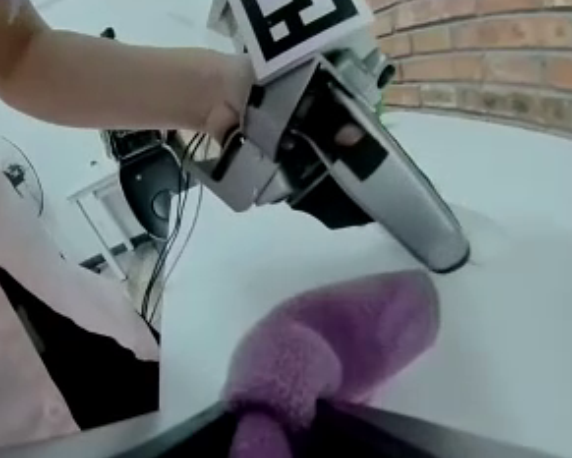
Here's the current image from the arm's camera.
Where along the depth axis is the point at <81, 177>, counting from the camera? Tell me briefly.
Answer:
Maybe 196.6 cm.
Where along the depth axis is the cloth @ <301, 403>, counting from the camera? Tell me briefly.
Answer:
Maybe 8.3 cm.
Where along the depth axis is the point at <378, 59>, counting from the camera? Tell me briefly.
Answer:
Maybe 17.2 cm.
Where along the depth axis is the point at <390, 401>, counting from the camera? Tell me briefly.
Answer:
Maybe 14.2 cm.
